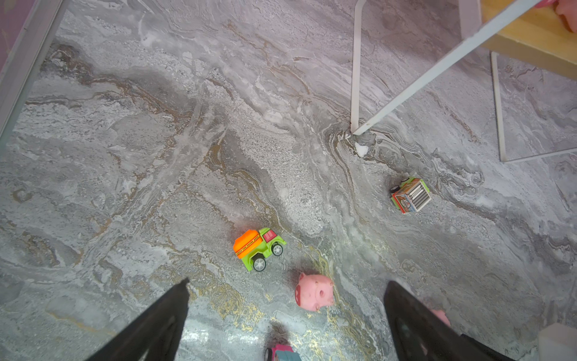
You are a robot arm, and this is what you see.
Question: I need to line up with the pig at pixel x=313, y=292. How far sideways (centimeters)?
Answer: 2.8 centimeters right

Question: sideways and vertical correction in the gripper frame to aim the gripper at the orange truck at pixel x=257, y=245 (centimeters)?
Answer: 3.0 centimeters left / 6.5 centimeters down

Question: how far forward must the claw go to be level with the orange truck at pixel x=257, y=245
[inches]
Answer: 3.7 inches

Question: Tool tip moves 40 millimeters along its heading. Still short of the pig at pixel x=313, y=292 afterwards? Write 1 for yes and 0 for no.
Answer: 1

